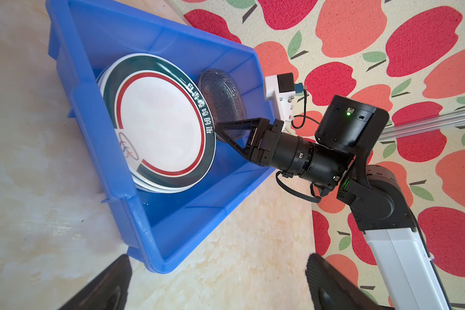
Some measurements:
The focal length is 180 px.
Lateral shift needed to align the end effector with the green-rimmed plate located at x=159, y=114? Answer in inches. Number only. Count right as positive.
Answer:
-3.3
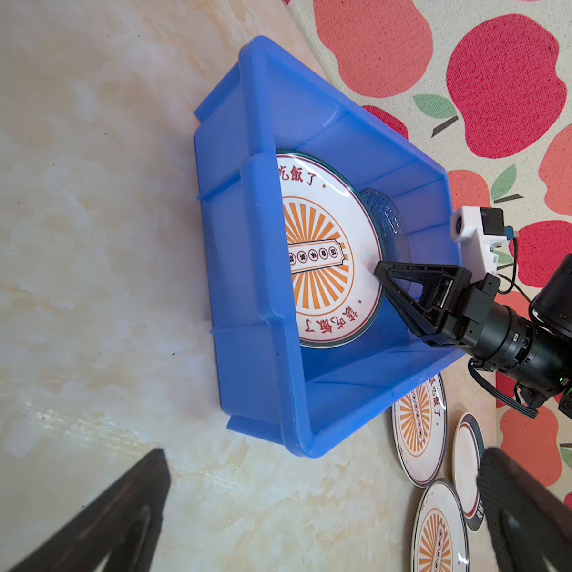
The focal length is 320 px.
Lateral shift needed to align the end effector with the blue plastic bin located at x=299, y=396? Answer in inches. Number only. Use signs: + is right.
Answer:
-0.5
